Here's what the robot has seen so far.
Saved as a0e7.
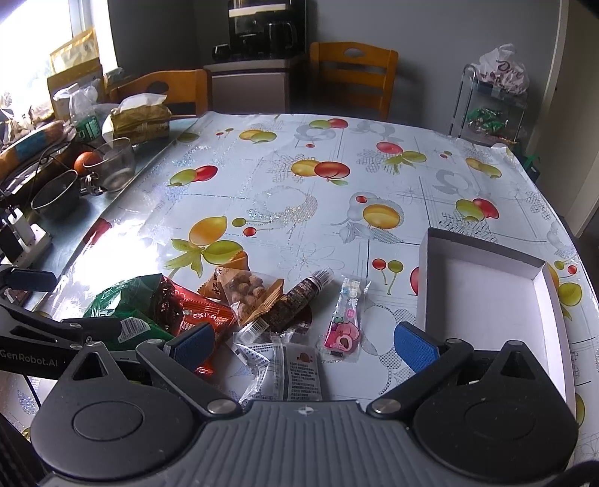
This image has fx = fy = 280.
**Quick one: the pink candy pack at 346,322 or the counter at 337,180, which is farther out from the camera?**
counter

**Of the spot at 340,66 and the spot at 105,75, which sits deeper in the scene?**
spot at 340,66

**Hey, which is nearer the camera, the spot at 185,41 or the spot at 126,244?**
spot at 126,244

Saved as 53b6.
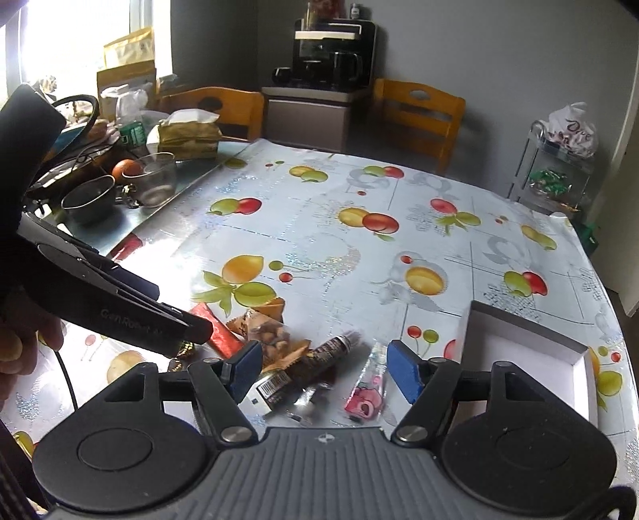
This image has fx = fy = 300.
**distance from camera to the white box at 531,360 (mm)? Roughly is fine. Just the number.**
295

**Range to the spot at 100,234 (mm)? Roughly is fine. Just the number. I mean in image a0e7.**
369

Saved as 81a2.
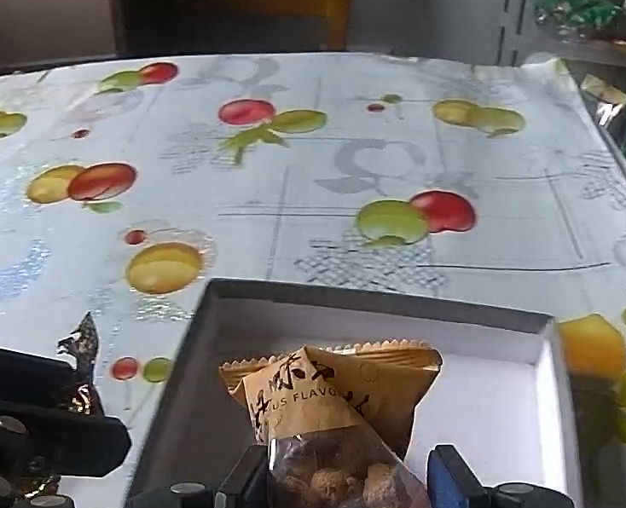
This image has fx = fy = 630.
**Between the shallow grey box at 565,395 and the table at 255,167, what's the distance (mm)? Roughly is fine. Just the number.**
325

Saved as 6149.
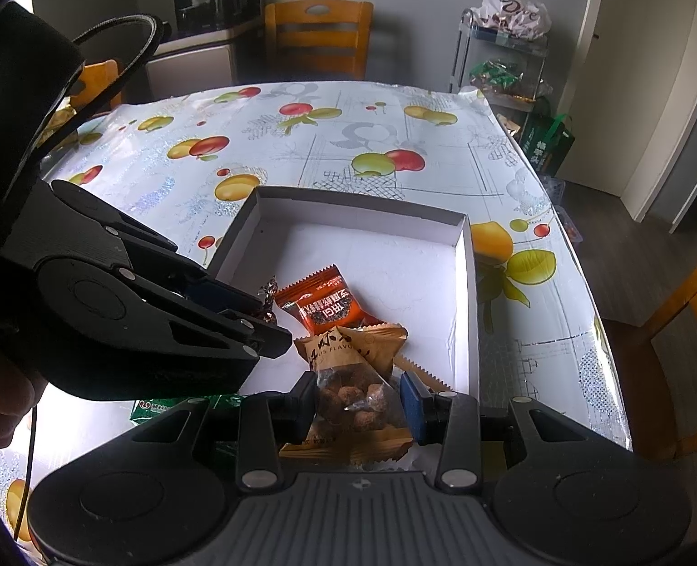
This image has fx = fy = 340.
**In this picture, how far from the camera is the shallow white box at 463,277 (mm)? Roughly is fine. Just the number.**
263

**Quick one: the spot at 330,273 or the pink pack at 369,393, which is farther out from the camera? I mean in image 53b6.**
spot at 330,273

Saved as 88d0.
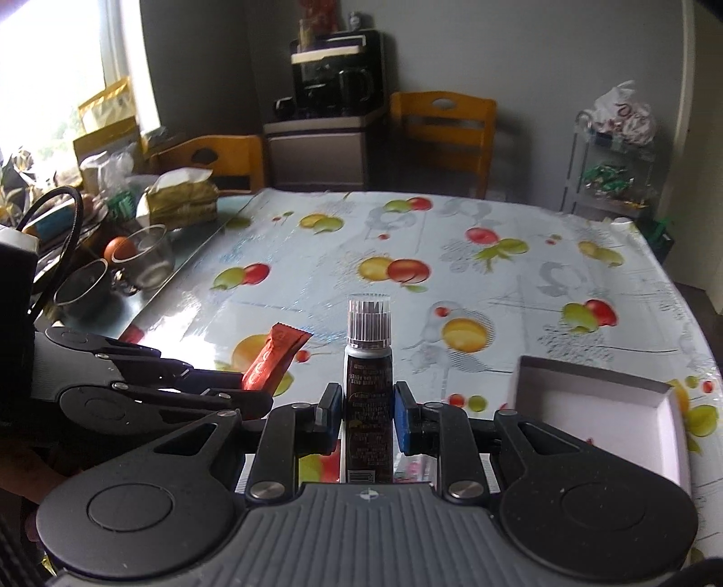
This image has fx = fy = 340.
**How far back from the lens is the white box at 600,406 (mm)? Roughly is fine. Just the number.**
279

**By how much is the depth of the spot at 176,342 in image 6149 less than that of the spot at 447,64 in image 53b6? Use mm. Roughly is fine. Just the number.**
966

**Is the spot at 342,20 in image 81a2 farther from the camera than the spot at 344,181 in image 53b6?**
Yes

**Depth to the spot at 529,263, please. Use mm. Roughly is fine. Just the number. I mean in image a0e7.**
292

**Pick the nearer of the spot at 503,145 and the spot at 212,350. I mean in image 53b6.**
spot at 212,350

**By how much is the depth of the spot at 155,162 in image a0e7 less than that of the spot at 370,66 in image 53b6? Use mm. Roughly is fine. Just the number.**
642

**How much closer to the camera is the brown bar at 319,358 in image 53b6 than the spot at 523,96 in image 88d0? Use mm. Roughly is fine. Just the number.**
797

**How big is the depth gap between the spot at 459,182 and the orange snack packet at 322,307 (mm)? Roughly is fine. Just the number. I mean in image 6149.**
139

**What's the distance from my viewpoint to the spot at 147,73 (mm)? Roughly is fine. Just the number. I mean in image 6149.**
968

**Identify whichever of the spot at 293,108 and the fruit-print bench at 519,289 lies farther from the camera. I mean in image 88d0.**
spot at 293,108

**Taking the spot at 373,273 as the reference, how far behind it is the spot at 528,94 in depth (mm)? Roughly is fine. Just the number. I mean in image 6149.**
796

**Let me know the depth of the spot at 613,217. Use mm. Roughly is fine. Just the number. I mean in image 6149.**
1589

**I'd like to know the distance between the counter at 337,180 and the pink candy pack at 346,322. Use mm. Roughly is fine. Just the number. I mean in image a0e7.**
262

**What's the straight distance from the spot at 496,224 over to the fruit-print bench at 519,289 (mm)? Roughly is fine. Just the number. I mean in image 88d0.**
184

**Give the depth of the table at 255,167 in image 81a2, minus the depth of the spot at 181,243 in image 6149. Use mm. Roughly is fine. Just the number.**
211

